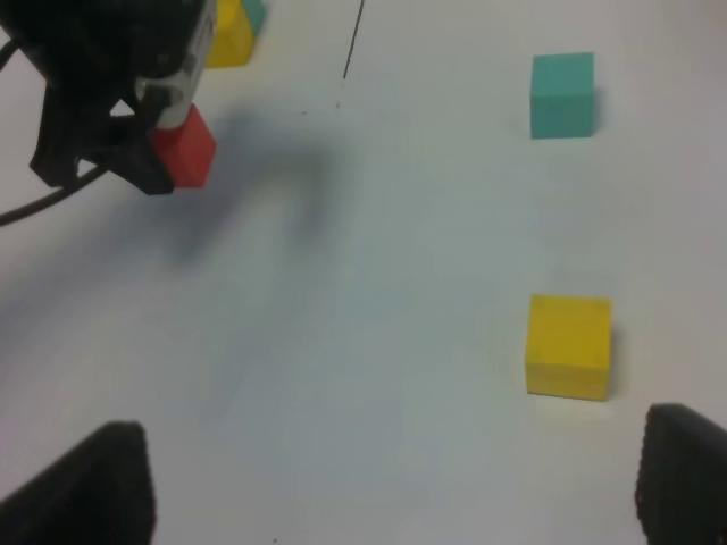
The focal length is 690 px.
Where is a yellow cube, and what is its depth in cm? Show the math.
Pixel: (569, 332)
Opposite edges: (565, 397), (572, 297)
Size in pixels = √((572 - 565)² + (397 - 297)²) = 100 px
Actual size ≈ 5.3 cm
Depth = focal length × actual size / size in pixels = 690 × 5.3 / 100 = 36.6 cm
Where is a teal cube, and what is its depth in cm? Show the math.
Pixel: (563, 80)
Opposite edges: (563, 55), (563, 137)
Size in pixels = 137 - 55 = 82 px
Actual size ≈ 5.4 cm
Depth = focal length × actual size / size in pixels = 690 × 5.4 / 82 = 45.4 cm
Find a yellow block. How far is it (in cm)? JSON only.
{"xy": [233, 44], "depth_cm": 60.4}
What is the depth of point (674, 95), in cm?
48.7
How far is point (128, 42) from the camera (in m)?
0.355
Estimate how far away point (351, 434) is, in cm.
38.5
